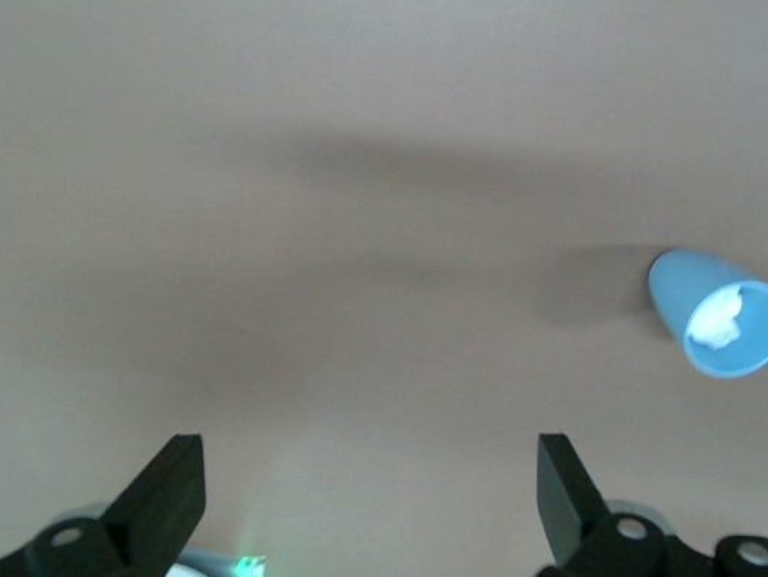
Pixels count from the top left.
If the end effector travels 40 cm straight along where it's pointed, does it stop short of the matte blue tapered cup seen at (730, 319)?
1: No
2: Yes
1
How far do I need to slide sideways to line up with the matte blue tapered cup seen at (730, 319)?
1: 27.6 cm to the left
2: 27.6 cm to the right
2
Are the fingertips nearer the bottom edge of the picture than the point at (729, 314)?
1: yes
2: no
1
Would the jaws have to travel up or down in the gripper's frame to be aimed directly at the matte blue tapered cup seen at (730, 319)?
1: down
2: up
1
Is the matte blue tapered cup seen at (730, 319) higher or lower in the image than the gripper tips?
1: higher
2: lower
1
